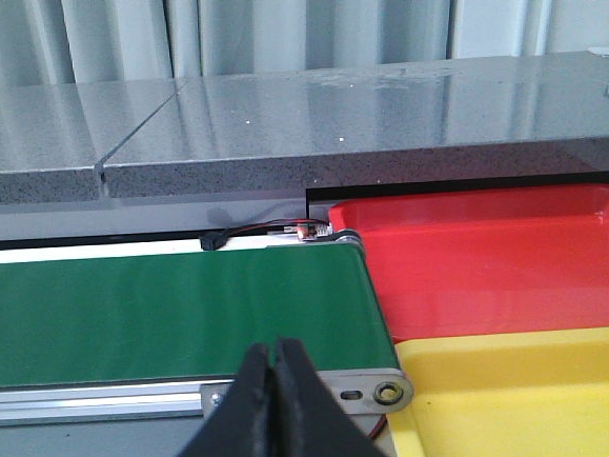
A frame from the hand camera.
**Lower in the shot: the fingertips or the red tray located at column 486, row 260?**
The fingertips.

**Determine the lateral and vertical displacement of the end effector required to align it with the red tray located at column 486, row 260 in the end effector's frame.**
Right by 20.8 cm, then down by 12.2 cm.

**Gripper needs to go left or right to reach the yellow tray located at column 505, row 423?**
Right.

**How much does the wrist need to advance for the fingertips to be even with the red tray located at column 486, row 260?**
36.0 cm.

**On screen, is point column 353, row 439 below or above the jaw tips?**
Below.

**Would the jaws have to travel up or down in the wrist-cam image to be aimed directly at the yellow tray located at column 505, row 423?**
Down.

